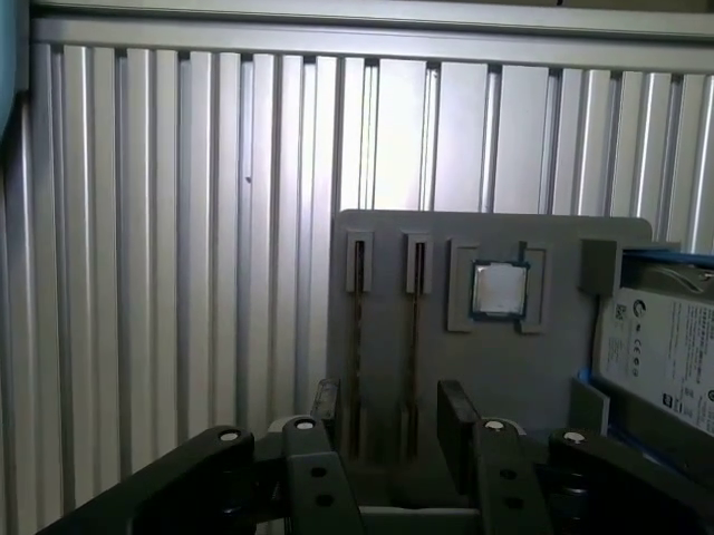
What's the length of the vector from the ribbed metal bench at [169, 223] to the ram at [357, 333], in inches? roughly 5.6in
I'd like the distance from the camera to pixel [99, 389]. Measure in inches. roughly 11.7in
What's the z-distance of pixel [324, 103] from the camera, in inches? roughly 11.0in
Which one is more distant from the lens: the gray holder at [547, 368] or pixel [272, 518]? the gray holder at [547, 368]
how far away is the ribbed metal bench at [169, 223] from the camera in this shot
Measure in inches. roughly 11.3in
The ram at [357, 333] is how far from the camera, in inches? roughly 11.2in
please estimate depth for pixel [633, 472]
Measure in inches. roughly 3.6in
